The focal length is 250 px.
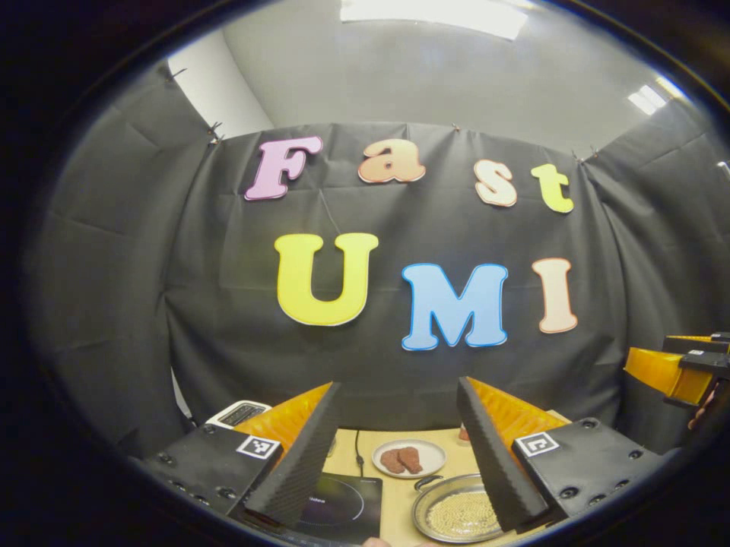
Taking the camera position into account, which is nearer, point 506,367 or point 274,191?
point 506,367

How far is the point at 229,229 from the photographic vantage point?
31.56 inches

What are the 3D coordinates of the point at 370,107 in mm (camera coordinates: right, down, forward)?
(-10, -1625, 1633)

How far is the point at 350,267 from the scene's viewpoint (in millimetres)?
756

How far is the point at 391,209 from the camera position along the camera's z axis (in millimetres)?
789

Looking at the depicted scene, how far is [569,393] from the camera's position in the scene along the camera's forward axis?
24.11 inches

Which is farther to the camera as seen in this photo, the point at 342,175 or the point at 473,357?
the point at 342,175

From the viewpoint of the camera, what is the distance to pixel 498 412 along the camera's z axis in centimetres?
8.8

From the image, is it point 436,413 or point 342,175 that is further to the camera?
point 342,175

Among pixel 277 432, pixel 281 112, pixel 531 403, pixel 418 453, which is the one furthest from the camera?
pixel 281 112

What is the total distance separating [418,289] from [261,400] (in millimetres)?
733

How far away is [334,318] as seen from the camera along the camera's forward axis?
0.740m

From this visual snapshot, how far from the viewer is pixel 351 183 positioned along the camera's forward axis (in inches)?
32.11

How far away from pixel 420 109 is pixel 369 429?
242.2 centimetres

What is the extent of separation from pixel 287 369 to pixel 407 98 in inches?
87.78

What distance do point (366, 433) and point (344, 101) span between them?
2505mm

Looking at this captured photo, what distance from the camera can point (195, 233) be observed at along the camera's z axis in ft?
2.636

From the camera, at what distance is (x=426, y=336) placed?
718 millimetres

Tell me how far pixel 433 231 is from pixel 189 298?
0.962 metres

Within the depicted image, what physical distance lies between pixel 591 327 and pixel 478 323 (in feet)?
1.846

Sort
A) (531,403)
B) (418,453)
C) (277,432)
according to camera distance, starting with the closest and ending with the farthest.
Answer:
(277,432)
(418,453)
(531,403)

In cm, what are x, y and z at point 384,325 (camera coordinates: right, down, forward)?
(5.8, 18.3, 73.2)

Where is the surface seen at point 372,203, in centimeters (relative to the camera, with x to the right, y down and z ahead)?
(2.3, -27.2, 79.7)
